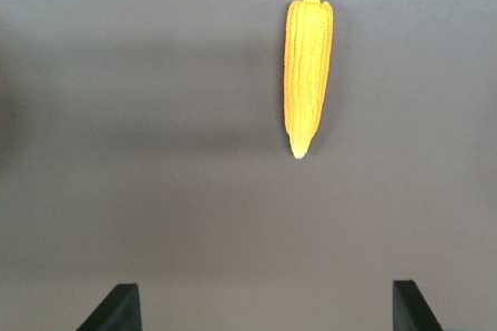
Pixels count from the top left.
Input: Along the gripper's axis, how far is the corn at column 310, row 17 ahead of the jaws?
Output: approximately 30.4 centimetres
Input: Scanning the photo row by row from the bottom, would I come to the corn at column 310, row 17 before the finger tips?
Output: no
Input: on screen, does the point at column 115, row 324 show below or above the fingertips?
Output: below
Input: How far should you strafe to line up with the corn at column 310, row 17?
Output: right: 2.8 centimetres
